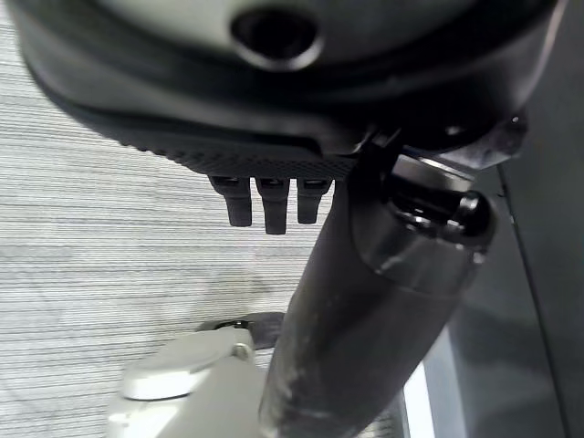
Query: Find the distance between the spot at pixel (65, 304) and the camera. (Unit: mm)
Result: roughly 517 millimetres
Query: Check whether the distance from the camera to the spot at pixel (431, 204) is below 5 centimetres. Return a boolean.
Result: false
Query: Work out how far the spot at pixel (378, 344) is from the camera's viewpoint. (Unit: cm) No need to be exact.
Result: roughly 8 centimetres
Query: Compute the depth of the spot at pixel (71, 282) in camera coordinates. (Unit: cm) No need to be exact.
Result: roughly 53 centimetres
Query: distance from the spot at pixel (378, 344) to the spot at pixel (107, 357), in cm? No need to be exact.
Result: roughly 62 centimetres
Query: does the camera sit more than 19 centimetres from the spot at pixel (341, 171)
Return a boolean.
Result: false
